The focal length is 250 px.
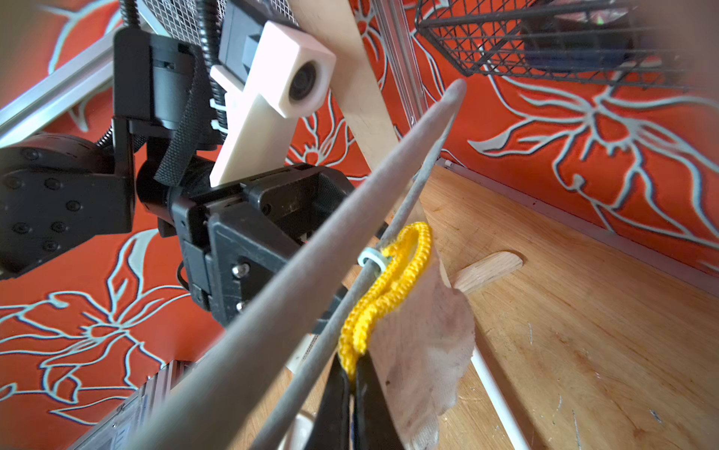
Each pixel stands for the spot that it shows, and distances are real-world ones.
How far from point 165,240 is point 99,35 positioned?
0.927ft

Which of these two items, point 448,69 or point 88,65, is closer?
point 88,65

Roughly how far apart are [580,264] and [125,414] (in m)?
0.850

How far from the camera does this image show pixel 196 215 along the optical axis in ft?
0.401

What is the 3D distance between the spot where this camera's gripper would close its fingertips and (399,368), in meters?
0.021

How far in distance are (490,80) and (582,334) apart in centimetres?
32.3

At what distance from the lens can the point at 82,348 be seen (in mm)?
461

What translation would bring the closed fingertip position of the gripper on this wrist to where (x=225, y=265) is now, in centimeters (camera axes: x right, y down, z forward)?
(-6.1, -3.0, 2.5)

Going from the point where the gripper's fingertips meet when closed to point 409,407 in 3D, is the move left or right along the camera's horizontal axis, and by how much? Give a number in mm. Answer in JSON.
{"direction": "right", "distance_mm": 24}

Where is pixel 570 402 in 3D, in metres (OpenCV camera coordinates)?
(0.219, 0.171, 0.252)

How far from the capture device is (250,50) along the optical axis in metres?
0.106

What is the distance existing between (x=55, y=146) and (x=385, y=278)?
19.7cm

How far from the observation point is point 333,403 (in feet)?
0.221

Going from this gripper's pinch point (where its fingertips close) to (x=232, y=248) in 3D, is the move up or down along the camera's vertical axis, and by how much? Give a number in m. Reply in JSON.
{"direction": "up", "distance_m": 0.038}

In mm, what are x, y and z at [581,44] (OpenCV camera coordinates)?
(130, -91, 141)

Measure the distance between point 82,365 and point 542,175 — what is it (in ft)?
2.841

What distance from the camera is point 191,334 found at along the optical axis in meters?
0.553

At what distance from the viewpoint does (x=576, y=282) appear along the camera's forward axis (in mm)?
309

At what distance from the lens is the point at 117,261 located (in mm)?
427

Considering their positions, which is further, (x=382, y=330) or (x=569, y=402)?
(x=569, y=402)

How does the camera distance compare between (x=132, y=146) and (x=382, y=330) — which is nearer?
(x=382, y=330)

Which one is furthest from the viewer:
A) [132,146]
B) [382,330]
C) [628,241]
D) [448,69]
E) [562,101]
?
[448,69]

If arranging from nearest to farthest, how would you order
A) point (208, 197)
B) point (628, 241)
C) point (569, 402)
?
1. point (208, 197)
2. point (569, 402)
3. point (628, 241)

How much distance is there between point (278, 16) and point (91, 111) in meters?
0.400

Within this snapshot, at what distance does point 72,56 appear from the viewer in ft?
1.022

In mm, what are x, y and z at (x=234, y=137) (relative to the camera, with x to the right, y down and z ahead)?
(-59, -39, 127)

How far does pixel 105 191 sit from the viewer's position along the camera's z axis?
14.8 cm
